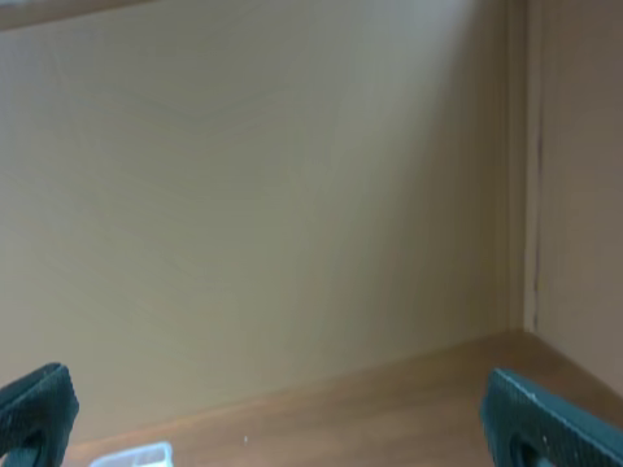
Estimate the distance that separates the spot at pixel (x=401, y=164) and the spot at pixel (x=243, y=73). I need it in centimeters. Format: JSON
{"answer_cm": 31.4}
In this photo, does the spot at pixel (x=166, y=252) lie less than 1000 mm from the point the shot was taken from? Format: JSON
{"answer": true}
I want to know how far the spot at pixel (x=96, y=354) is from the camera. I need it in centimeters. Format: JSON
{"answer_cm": 75.6}
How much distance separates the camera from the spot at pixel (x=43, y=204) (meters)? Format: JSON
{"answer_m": 0.655}
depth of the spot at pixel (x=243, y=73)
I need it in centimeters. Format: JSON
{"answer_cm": 65.8}
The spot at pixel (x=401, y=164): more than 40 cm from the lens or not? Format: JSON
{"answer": true}
